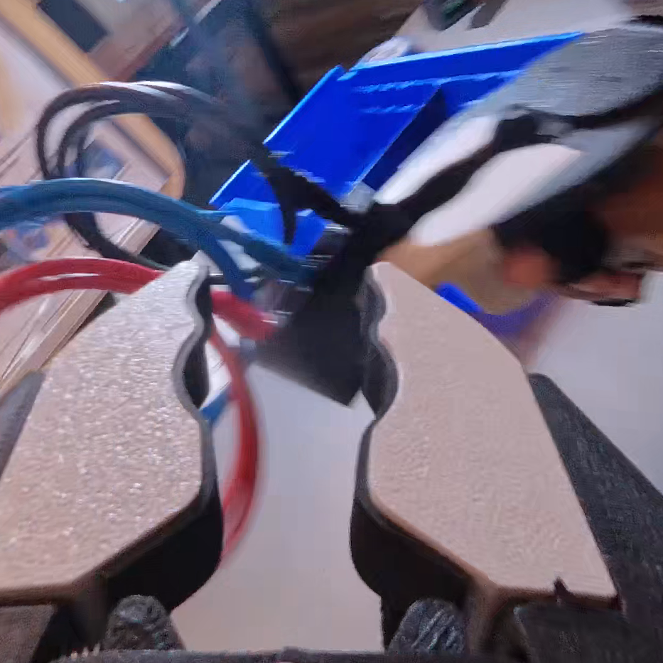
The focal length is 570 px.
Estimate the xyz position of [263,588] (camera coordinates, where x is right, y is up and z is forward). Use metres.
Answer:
(-0.048, -0.172, 0.389)

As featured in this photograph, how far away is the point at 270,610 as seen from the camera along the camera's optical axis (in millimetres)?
378

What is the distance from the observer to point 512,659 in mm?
64

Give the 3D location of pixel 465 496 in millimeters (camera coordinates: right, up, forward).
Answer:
(16, -21, 76)

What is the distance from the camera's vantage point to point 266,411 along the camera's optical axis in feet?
1.61

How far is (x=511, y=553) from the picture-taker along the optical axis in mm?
69

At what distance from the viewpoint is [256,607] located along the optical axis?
0.38 meters

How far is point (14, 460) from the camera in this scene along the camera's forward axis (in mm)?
74

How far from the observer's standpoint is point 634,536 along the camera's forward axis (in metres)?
0.07

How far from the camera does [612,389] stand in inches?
14.45

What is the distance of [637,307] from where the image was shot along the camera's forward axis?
1.290 ft

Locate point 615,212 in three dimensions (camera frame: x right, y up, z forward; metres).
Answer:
(0.102, 0.044, 0.216)
